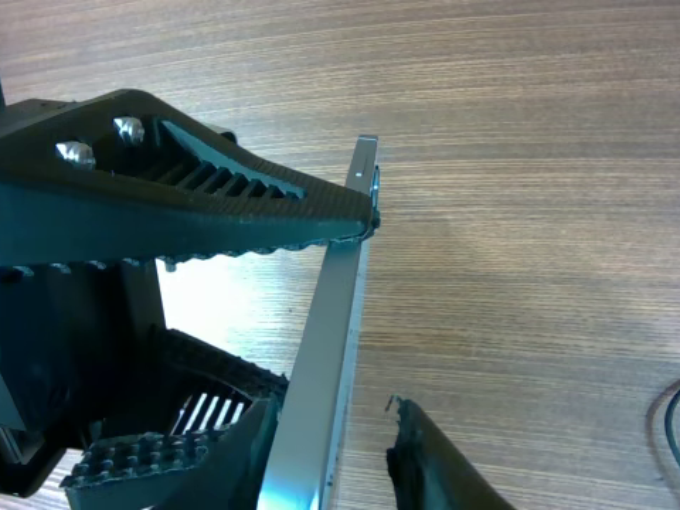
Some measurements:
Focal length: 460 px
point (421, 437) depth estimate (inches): 3.1
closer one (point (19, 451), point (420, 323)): point (19, 451)
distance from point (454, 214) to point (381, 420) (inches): 6.8
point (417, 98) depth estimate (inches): 15.9
